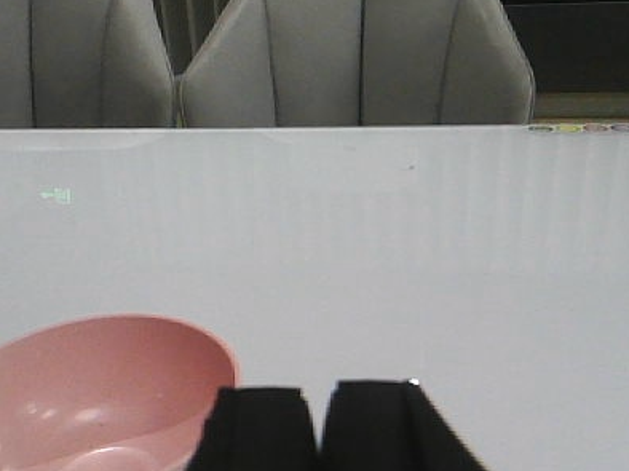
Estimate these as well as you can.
Which is farther out, the bowl near x=75, y=425 or pixel x=510, y=48? pixel x=510, y=48
Pixel x=83, y=380 from the bowl near x=75, y=425, distance in cm? Just the number. 2.3
Please verify whether the lens is less than 190 centimetres from pixel x=371, y=173. Write 1 for yes and 0 for no. 1
how far is pixel x=428, y=409 from pixel x=120, y=8 in real life
Measure in cm. Just the number. 117.9
